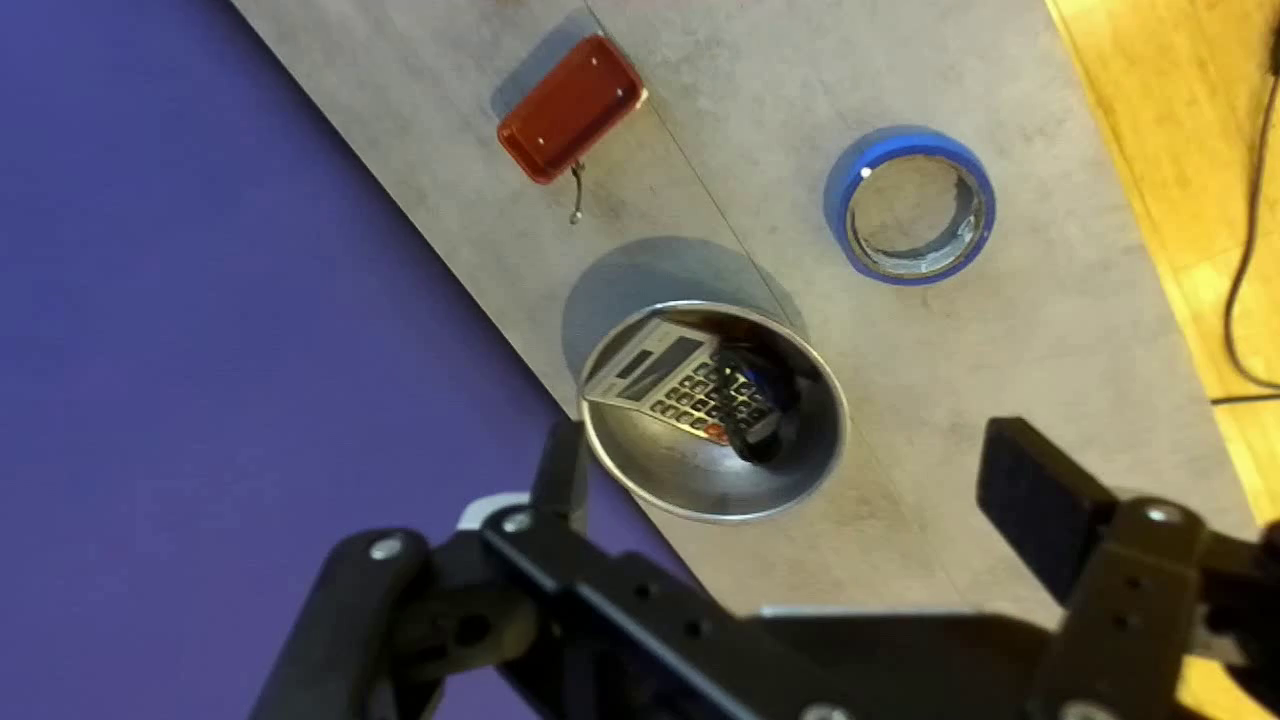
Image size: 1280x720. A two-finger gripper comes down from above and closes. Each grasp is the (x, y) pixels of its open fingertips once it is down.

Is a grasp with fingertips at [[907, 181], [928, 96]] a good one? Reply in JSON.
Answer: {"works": true}

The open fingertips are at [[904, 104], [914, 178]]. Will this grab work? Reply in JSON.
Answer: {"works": true}

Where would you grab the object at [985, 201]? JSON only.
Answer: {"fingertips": [[812, 217], [873, 209]]}

